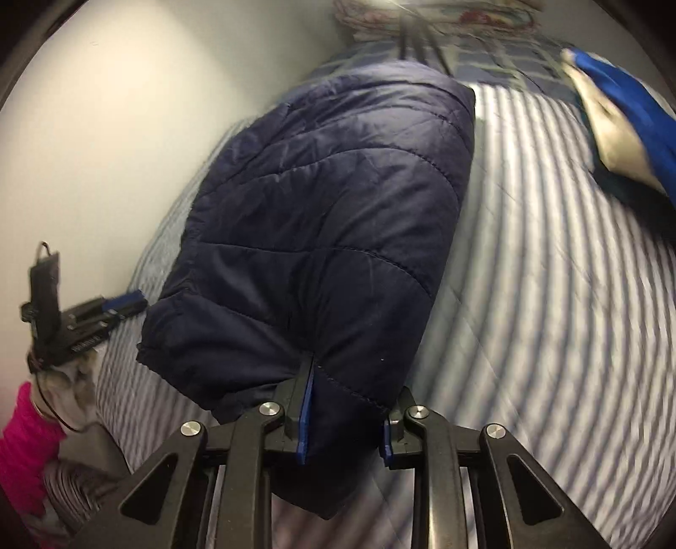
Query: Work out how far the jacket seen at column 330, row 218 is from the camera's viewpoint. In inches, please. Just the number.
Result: 5.2
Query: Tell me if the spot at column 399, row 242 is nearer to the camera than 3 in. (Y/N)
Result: N.
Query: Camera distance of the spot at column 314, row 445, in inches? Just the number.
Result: 3.4
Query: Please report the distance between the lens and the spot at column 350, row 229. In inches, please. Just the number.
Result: 4.7
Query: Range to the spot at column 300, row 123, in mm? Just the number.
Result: 186
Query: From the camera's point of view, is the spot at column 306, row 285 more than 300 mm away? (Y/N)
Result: N.
